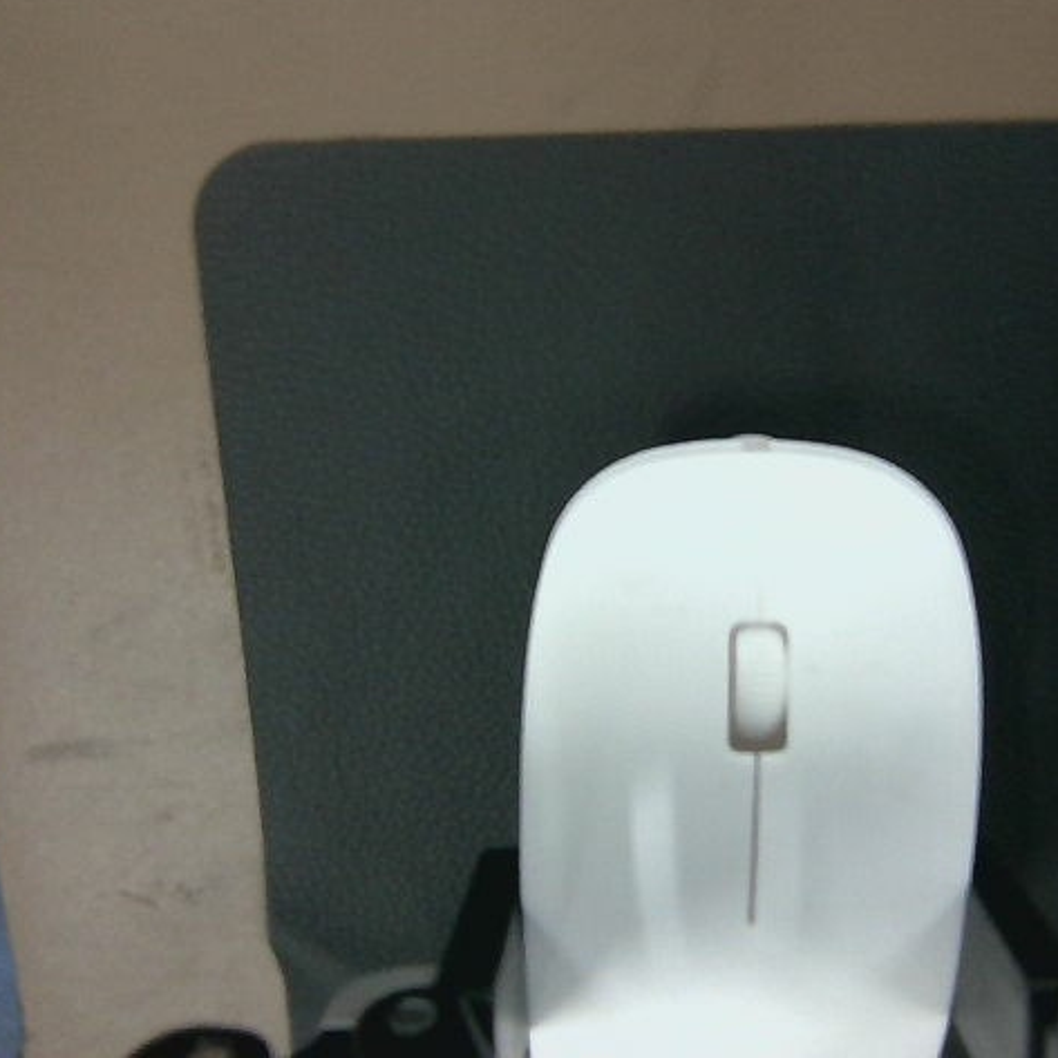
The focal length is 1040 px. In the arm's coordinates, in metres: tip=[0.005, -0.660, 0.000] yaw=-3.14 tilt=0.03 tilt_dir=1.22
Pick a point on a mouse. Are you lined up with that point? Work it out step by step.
Mouse: pixel (752, 721)
Where the gripper would land: (732, 895)
Offset right in the image ≈ 0.001 m
Offset up in the image ≈ 0.036 m
Image right, in the arm's axes = (cos(yaw), sin(yaw)) = (cos(-3.14), sin(-3.14)) = (-1.000, -0.002)
Image up, in the arm's axes = (-sin(yaw), cos(yaw)) = (0.002, -1.000)
Move = offset right × image right + offset up × image up = 0.001 × (-1.000, -0.002) + 0.036 × (0.002, -1.000) = (-0.001, -0.036) m
Target = tip + move = (0.005, -0.660) + (-0.001, -0.036) = (0.004, -0.696) m
Distance to move = √((-0.001)² + (-0.036)²) = 0.036 m
Lined up (within 0.02 m)? 0.036 ≥ 0.02, so no
